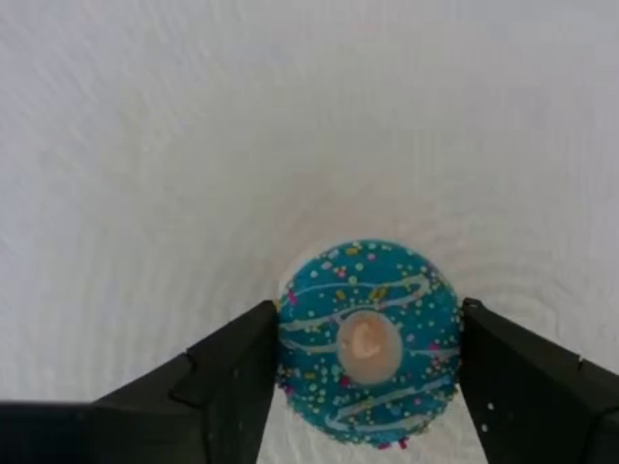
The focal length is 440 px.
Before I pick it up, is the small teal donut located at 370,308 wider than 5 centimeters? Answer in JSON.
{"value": false}

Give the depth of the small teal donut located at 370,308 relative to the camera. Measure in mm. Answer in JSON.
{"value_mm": 91}

